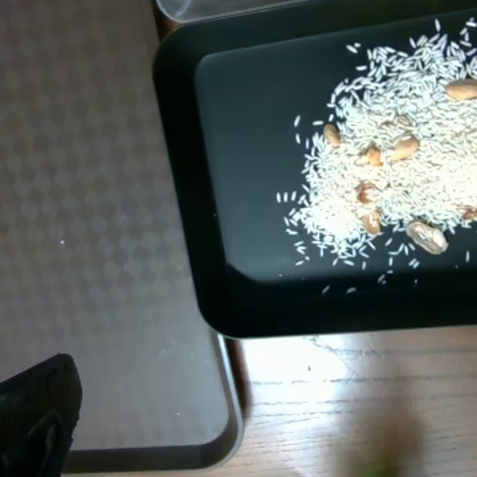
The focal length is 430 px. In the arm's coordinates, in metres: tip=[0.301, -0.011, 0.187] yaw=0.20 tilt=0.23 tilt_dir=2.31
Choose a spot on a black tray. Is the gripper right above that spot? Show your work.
Black tray: at (251, 68)
Spot straight below the gripper: (324, 222)
Error right in the image ~ -0.048 m
Error up in the image ~ 0.096 m
Image right, in the arm's axes = (cos(yaw), sin(yaw)) = (cos(0.20), sin(0.20)) = (0.980, 0.199)
Image up, in the arm's axes = (-sin(yaw), cos(yaw)) = (-0.199, 0.980)
Move = error right * image right + error up * image up = -0.048 * (0.980, 0.199) + 0.096 * (-0.199, 0.980) = (-0.066, 0.085) m
New position = tip + move = (0.301, -0.011) + (-0.066, 0.085) = (0.235, 0.074) m
Distance to move = sqrt((-0.066)**2 + 0.085**2) = 0.108 m
Lined up (within 0.02 m)? 0.108 >= 0.02, so no
